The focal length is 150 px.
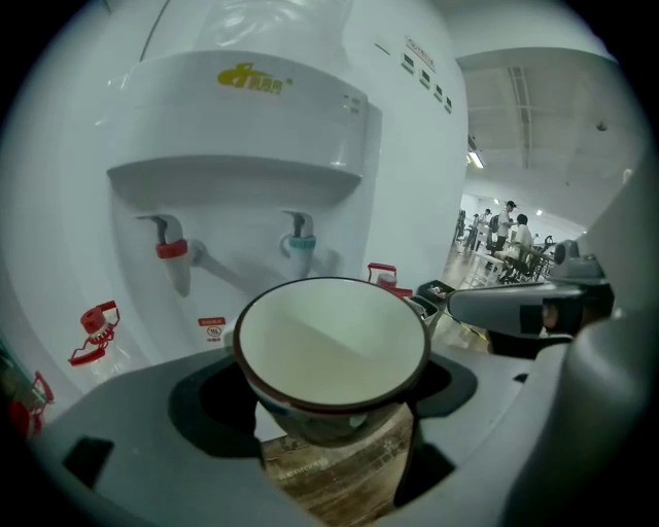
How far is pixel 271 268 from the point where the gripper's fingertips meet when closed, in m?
0.112

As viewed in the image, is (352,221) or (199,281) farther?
(352,221)

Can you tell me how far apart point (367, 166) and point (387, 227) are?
478 millimetres

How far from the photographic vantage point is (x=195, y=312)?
14.5 centimetres

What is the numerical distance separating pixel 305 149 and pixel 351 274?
0.161 meters

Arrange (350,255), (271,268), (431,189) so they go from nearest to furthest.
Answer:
(271,268), (350,255), (431,189)

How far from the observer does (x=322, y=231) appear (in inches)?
7.35

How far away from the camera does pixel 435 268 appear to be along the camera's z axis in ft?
3.269

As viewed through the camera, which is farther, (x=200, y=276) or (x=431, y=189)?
(x=431, y=189)

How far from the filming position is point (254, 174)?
0.382 feet

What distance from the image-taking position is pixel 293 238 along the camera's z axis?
0.131 metres

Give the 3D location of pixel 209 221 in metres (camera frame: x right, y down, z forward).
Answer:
(-0.111, -0.038, 0.120)

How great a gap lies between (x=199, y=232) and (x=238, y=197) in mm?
51

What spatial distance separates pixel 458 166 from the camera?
0.759 m

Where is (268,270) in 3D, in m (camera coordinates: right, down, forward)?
(-0.073, 0.008, 0.174)

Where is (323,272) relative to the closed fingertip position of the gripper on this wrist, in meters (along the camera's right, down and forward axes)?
(-0.017, -0.041, 0.104)

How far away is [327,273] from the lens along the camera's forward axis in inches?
8.48

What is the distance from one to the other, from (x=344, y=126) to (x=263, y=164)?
3.48 inches

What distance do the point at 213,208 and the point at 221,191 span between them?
0.017m

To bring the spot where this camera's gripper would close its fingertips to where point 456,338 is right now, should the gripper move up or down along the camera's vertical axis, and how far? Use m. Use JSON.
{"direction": "down", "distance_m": 0.502}

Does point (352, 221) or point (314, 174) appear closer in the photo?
point (314, 174)

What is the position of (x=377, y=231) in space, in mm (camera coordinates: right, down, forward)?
(179, -123, 570)

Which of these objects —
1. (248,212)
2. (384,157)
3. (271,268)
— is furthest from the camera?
(384,157)

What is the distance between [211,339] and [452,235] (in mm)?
1413

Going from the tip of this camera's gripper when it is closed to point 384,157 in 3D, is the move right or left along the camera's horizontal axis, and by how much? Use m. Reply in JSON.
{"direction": "right", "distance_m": 0.184}

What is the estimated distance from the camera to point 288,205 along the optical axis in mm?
151

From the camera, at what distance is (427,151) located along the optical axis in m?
0.569
